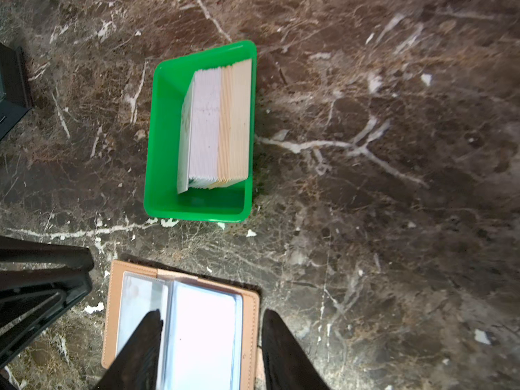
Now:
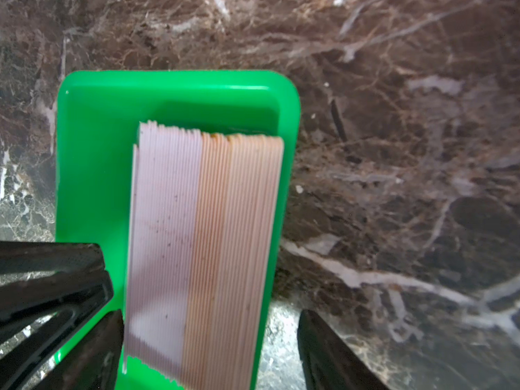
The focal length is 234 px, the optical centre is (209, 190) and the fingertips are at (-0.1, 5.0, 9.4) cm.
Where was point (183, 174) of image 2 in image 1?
[214, 83]
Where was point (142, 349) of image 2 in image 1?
[196, 167]
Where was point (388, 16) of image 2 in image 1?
[299, 33]
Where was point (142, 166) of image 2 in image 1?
[196, 86]
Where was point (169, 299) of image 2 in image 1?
[210, 137]
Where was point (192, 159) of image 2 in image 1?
[217, 76]
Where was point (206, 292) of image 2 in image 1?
[226, 128]
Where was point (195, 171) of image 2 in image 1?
[219, 80]
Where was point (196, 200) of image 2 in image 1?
[219, 91]
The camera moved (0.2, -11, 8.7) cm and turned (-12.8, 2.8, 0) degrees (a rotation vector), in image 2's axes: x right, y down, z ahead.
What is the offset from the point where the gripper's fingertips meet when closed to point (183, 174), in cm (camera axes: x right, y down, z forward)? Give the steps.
Same point in image 1: (214, 83)
Lens distortion: small, but non-square pixels can throw off triangulation
Estimated depth: about 7.6 cm
Right of the camera = (x - centre x) * depth / focal length = (183 - 209) * 7.6 / 234 = -0.8 cm
Down from the camera = (y - centre y) * depth / focal length = (174 - 190) * 7.6 / 234 = -0.5 cm
From the fingertips = (right, down, depth) - fingertips = (-0.8, -0.5, 7.6) - (-0.1, 5.0, 9.4) = (-0.7, -5.5, -1.8) cm
Between the fingers? no
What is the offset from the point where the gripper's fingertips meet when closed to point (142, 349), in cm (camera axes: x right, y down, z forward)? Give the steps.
Same point in image 1: (196, 167)
Lens distortion: small
With the camera's turn undone = (196, 167) rotated by (12.8, -2.8, 0) degrees = (184, 112)
Disparity in y = 112 - 349 = -237 px
Pixels from centre = 112 - 190 = -78 px
Depth = (focal length * move down - pixels from centre * move ahead) / disparity = (234 * (-11) - (-78) * 8.7) / (-237) = (-2574 - (-678.6)) / (-237) = -1895.4 / (-237) = 8.0 cm
Right of the camera: about -2.3 cm
Down from the camera: about 5.1 cm
From the fingertips = (right, down, depth) - fingertips = (-2.3, 5.1, 8.0) - (-0.1, 5.0, 9.4) = (-2.2, 0.1, -1.4) cm
Between the fingers? maybe
